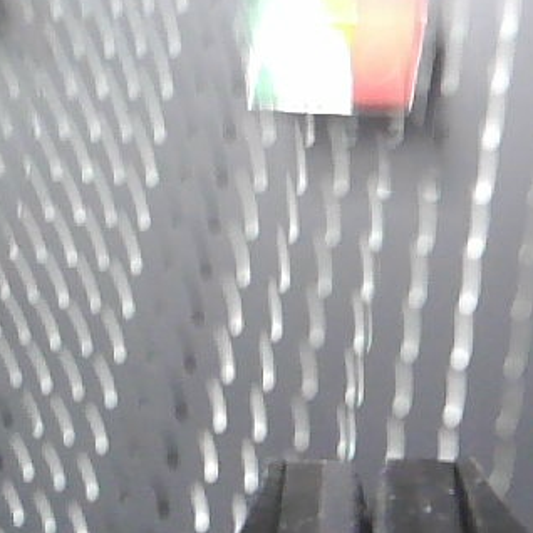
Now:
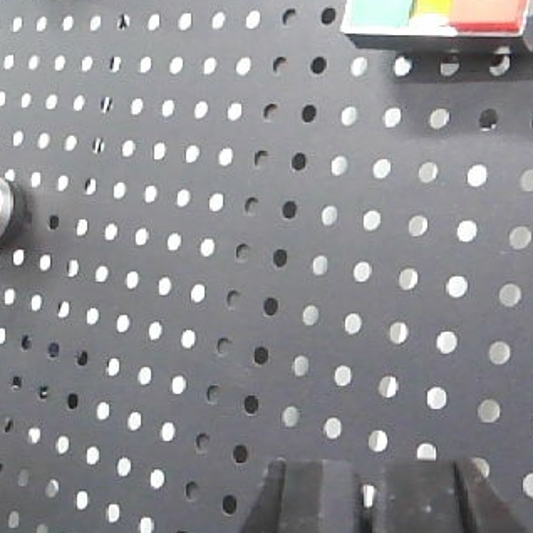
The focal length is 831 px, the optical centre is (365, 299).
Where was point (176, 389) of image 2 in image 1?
[100, 449]
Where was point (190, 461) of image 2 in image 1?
[115, 520]
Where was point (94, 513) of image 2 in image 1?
out of view
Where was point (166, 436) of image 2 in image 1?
[91, 496]
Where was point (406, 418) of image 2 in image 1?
hidden
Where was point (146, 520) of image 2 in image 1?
out of view
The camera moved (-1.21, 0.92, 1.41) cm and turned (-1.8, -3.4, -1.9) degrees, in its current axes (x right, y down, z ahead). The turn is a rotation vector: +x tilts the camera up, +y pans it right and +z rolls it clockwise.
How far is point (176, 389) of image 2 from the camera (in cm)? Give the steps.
Match in image 1: (100, 449)
Lens distortion: small
With the camera's turn undone = (100, 449) rotated by (1.8, 3.4, 1.9) degrees = (150, 412)
Parallax in x = 150 − 176 = -26 px
Pixels from centre = 150 − 365 = -215 px
Depth = (focal length × move right − pixels from centre × move ahead) ÷ parallax = (831 × (-1.21) − (-215) × 1.41) ÷ (-26) = (-1005.51 − (-303.15)) ÷ (-26) = -702.36 ÷ (-26) = 27.0 cm
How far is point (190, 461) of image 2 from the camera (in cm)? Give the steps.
Match in image 1: (115, 520)
Lens distortion: small
With the camera's turn undone = (115, 520) rotated by (1.8, 3.4, 1.9) degrees = (163, 482)
Parallax in x = 163 − 190 = -27 px
Pixels from centre = 163 − 365 = -202 px
Depth = (focal length × move right − pixels from centre × move ahead) ÷ parallax = (831 × (-1.21) − (-202) × 1.41) ÷ (-27) = (-1005.51 − (-284.82)) ÷ (-27) = -720.69 ÷ (-27) = 26.7 cm
